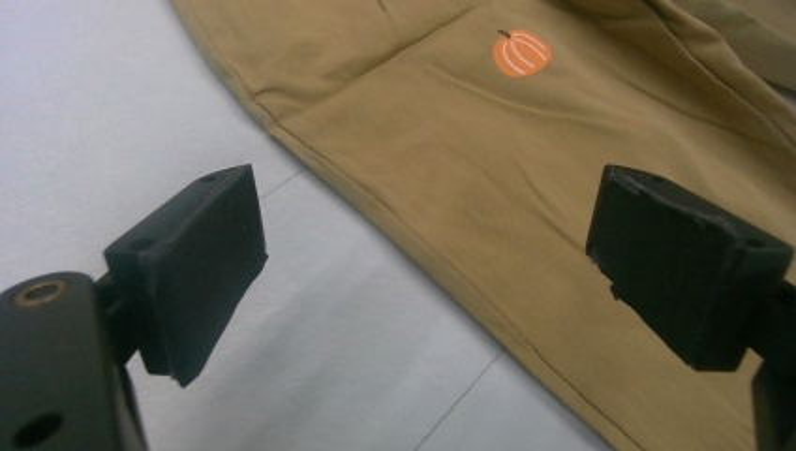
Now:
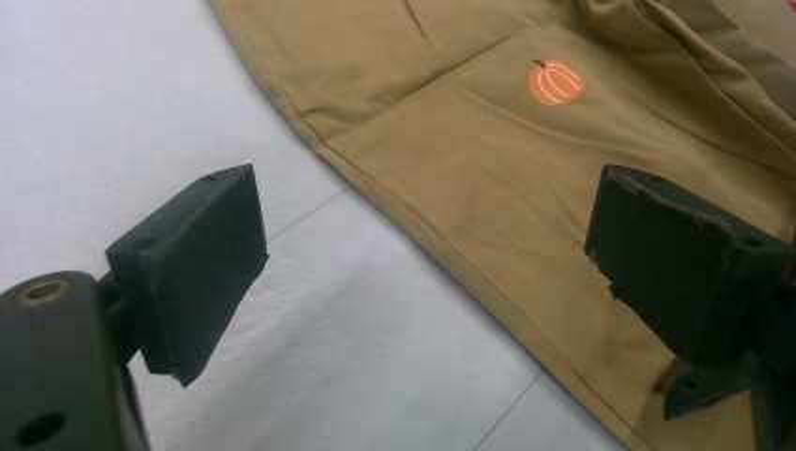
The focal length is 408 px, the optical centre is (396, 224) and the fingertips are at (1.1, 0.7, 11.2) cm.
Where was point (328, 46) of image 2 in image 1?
[282, 23]
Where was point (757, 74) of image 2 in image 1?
[729, 36]
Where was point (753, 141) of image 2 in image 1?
[726, 107]
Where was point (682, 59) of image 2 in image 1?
[652, 23]
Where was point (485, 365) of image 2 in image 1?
[449, 350]
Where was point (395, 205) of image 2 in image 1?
[350, 185]
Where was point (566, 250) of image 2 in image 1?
[529, 226]
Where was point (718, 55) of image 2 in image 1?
[688, 18]
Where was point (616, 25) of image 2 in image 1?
out of view
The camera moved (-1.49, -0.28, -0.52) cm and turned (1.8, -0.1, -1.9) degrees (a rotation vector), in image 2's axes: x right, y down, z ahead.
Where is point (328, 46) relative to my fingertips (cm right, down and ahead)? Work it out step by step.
Match in image 1: (282, 23)
Lens distortion: small
Corrected for the turn = (282, 23) rotated by (-1.8, 0.1, 1.9) degrees = (291, 35)
Disparity in x = 291 - 328 = -37 px
Pixels from centre = 291 - 396 = -105 px
Depth = (focal length * move right - pixels from centre * move ahead) / disparity = (408 * (-1.49) - (-105) * (-0.52)) / (-37) = (-607.92 - 54.6) / (-37) = -662.52 / (-37) = 17.9 cm
Right of the camera = (x - centre x) * depth / focal length = (328 - 396) * 17.9 / 408 = -3.0 cm
Down from the camera = (y - centre y) * depth / focal length = (46 - 224) * 17.9 / 408 = -7.8 cm
From the fingertips = (right, down, depth) - fingertips = (-3.0, -7.8, 17.9) - (1.1, 0.7, 11.2) = (-4.1, -8.5, 6.7) cm
Between the fingers? no
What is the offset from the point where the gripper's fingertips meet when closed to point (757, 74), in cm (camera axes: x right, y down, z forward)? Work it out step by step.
Match in image 1: (729, 36)
Lens distortion: small
Corrected for the turn = (729, 36) rotated by (-1.8, 0.1, 1.9) degrees = (731, 62)
Disparity in x = 731 - 757 = -26 px
Pixels from centre = 731 - 396 = 335 px
Depth = (focal length * move right - pixels from centre * move ahead) / disparity = (408 * (-1.49) - 335 * (-0.52)) / (-26) = (-607.92 - (-174.2)) / (-26) = -433.72 / (-26) = 16.7 cm
Right of the camera ~ 15.0 cm
Down from the camera ~ -6.2 cm
From the fingertips = (right, down, depth) - fingertips = (15.0, -6.2, 16.7) - (1.1, 0.7, 11.2) = (13.9, -6.9, 5.5) cm
Between the fingers? no
